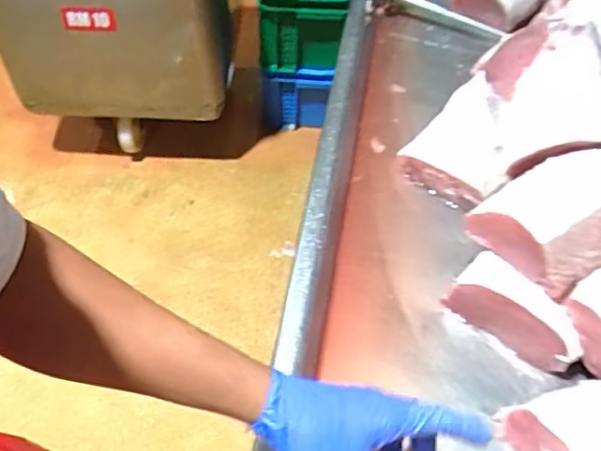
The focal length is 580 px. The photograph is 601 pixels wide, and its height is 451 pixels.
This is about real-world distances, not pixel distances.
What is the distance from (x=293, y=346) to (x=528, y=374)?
0.748 ft

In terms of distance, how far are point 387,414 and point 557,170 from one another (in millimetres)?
346

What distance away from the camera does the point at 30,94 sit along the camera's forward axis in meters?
1.588

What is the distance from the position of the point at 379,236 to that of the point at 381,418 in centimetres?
30.2

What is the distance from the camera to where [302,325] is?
60.0cm

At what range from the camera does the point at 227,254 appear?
5.553 feet

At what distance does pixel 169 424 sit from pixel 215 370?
1100 mm

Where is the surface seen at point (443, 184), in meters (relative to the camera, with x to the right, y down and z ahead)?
(0.162, -0.049, 0.705)

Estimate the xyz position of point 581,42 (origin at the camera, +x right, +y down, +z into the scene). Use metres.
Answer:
(0.308, -0.205, 0.689)

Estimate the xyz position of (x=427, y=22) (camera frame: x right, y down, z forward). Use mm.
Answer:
(197, -322, 949)

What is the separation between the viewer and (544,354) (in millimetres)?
590

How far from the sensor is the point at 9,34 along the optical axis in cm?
146.5

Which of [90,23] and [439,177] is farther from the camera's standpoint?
[90,23]

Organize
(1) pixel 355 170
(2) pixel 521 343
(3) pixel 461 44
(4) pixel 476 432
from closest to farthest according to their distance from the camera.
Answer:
(4) pixel 476 432 < (2) pixel 521 343 < (1) pixel 355 170 < (3) pixel 461 44

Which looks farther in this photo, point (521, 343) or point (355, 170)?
point (355, 170)

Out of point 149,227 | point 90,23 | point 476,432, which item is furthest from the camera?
point 149,227

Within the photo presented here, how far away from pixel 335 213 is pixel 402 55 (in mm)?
359

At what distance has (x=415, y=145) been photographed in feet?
2.460

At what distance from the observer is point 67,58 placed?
4.983ft

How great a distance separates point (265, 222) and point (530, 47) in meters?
1.128

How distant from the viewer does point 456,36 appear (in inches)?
36.94

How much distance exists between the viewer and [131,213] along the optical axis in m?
1.812

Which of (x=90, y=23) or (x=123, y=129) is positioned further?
(x=123, y=129)
